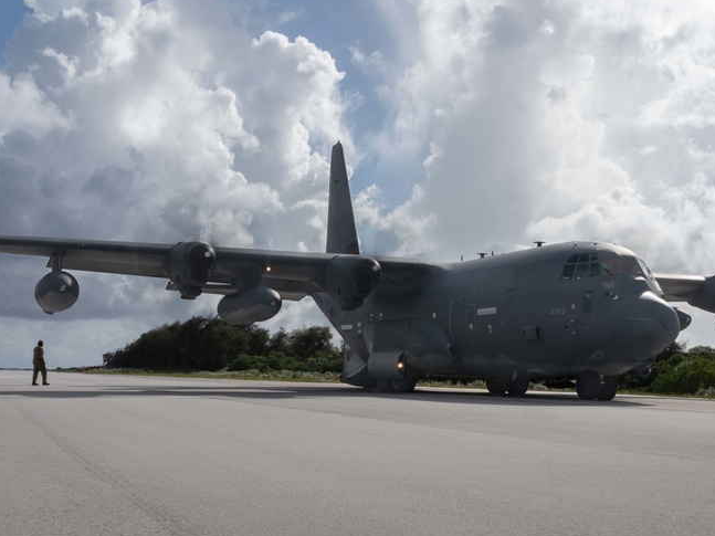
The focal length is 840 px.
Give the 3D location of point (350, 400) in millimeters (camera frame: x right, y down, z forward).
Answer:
(-160, 3227, 20341)

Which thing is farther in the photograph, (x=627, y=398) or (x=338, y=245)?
(x=338, y=245)

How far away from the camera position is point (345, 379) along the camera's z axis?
1248 inches

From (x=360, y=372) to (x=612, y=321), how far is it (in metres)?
11.7

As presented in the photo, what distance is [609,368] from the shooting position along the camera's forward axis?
21582 millimetres

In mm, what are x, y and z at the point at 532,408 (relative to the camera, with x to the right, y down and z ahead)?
(3588, 2885, 17118)

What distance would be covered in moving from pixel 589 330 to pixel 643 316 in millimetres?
1426

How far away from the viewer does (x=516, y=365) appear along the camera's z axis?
78.6 ft

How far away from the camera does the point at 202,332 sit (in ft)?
260

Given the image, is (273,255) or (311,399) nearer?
(311,399)

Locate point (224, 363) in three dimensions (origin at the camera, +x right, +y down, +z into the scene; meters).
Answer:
(-12.42, 8.92, 78.65)

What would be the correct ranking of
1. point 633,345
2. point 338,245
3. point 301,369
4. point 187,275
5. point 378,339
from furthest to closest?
point 301,369
point 338,245
point 378,339
point 187,275
point 633,345

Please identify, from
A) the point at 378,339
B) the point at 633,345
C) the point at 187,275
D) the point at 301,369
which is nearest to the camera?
the point at 633,345

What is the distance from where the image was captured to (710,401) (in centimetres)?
2329

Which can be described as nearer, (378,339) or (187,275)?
(187,275)

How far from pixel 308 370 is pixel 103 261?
38419 millimetres

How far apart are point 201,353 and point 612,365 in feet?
202

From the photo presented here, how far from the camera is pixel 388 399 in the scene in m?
21.5

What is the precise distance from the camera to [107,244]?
24.4 metres

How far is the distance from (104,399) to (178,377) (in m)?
36.1

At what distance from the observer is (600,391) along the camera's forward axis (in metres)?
22.5

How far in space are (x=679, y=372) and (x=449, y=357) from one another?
12.3 metres

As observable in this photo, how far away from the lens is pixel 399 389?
92.6 feet
